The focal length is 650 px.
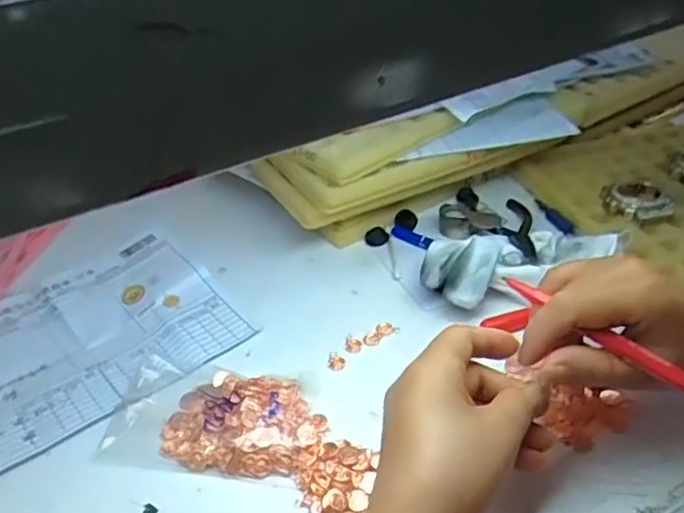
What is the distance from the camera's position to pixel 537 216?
553 mm

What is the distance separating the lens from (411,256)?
51.1 centimetres

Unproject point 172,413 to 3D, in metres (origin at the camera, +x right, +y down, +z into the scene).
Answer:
(-0.104, 0.096, 0.389)

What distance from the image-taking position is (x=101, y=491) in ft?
1.142

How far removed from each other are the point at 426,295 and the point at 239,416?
0.162 m

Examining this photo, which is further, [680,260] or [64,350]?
[680,260]

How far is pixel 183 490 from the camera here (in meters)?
0.348

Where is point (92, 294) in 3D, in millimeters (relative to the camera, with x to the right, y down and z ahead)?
(-187, 29, 477)

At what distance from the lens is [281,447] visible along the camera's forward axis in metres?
0.359

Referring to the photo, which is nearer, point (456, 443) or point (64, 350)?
point (456, 443)

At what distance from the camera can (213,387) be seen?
1.318ft

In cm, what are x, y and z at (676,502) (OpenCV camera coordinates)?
(17.0, 12.5, 33.8)

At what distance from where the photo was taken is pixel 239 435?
0.361 metres

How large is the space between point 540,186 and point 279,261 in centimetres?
23.7

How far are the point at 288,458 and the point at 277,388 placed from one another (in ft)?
0.152

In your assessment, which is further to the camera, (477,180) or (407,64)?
(477,180)

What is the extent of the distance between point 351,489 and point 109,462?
0.457 ft

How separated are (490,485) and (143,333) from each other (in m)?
0.274

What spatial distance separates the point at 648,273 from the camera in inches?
13.11

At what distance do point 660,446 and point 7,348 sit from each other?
41.5 cm

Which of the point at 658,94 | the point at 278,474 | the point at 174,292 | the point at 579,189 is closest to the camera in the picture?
the point at 278,474

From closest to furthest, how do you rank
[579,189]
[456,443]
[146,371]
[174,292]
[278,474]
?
[456,443], [278,474], [146,371], [174,292], [579,189]

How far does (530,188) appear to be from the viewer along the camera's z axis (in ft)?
1.899
